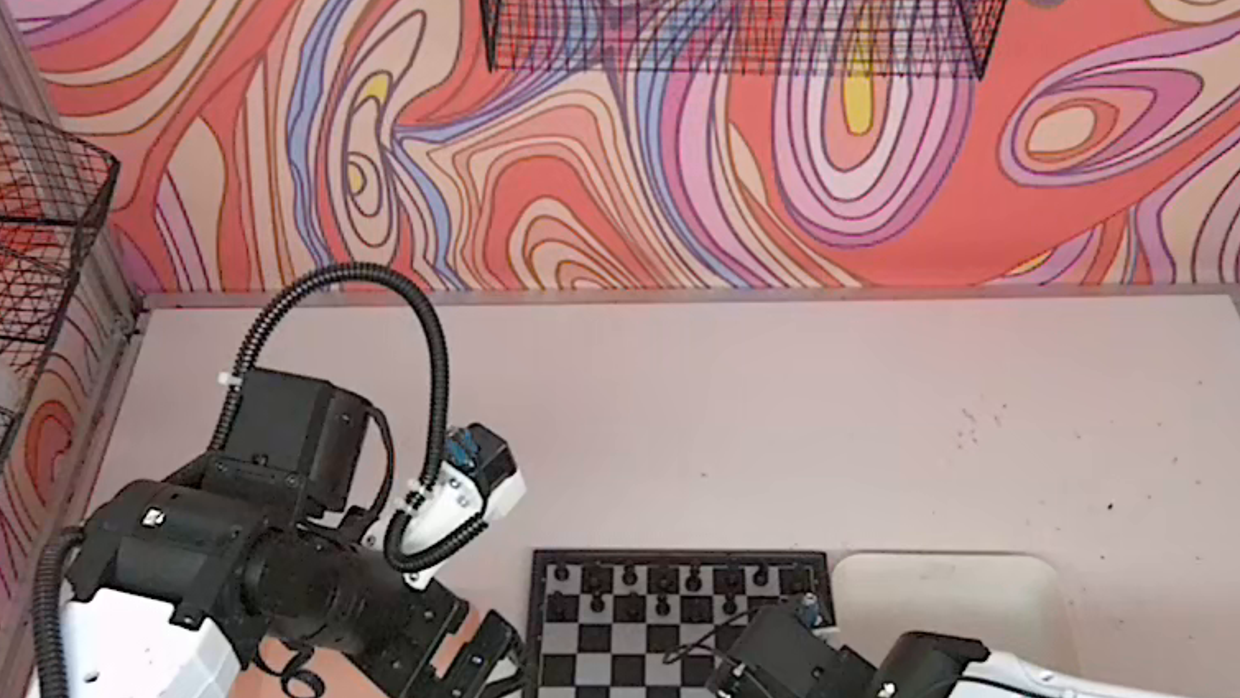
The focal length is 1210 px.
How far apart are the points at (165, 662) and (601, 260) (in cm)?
82.9
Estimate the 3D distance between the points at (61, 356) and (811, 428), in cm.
72.1
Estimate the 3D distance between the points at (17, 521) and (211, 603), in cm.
70.0
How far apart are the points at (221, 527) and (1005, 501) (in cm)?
76.5
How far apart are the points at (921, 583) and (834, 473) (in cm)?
14.1
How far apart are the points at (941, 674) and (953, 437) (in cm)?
54.3
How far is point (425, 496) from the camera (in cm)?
65.5
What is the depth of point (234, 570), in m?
0.50
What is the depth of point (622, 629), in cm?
96.9
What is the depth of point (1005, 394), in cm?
116.1
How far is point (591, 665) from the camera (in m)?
0.95
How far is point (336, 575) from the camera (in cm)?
60.9
